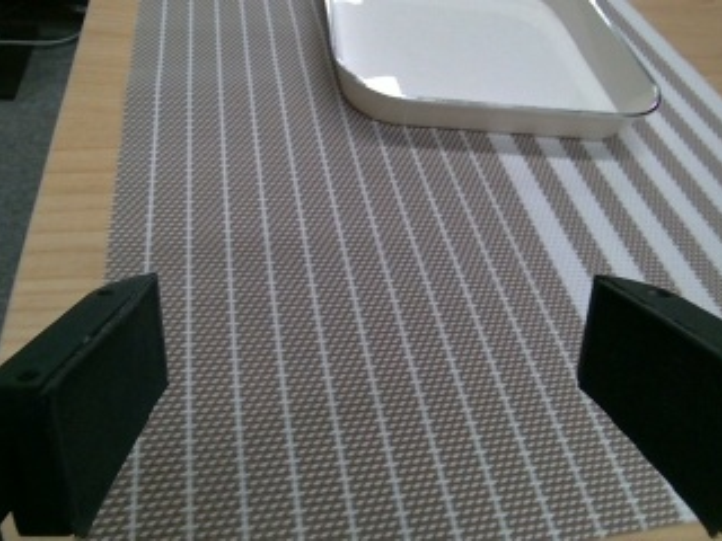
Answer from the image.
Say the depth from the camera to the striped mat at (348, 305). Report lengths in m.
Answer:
0.156 m.
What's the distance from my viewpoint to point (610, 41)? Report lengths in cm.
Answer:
26.8 cm.
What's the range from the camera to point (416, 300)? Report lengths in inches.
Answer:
6.3 in.
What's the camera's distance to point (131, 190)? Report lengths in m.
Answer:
0.166 m.
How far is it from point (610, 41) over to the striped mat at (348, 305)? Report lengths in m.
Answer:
0.222 m.
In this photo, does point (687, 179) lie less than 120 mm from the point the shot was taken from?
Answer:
No.
